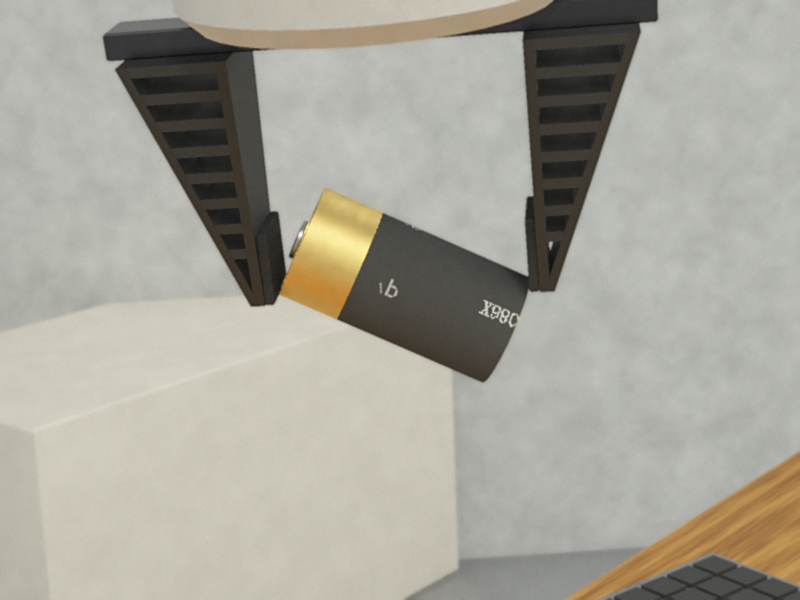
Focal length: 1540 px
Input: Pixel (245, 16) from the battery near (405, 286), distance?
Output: 7.3cm
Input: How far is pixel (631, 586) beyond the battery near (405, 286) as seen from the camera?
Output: 44.0cm
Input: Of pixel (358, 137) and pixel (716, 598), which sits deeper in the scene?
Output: pixel (358, 137)
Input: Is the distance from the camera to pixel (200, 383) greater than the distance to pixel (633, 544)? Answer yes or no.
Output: no
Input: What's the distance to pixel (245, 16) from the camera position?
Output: 28.6cm
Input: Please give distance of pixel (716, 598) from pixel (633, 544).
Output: 206.9cm
